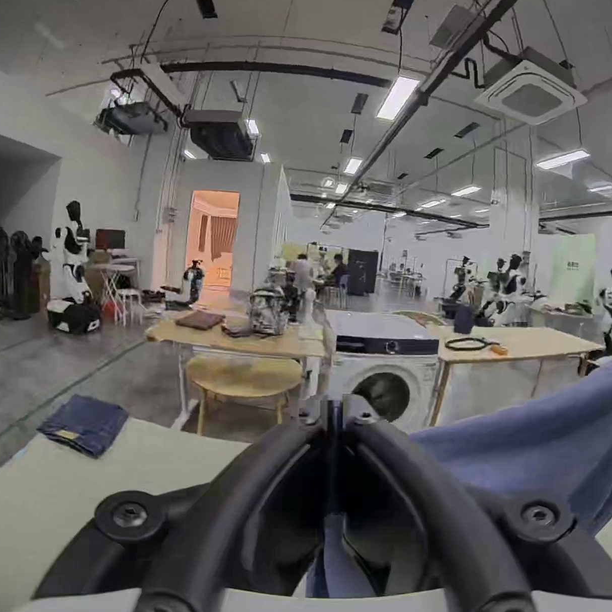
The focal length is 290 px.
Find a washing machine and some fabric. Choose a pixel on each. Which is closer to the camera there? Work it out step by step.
Washing machine: at (382, 355), depth ≈ 141.9 cm
Fabric: at (221, 227), depth ≈ 628.8 cm
Compare the depths: 141.9 < 628.8
Closer to the camera: washing machine
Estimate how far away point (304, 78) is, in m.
5.798
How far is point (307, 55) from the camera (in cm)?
467.1
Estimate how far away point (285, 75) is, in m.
5.720
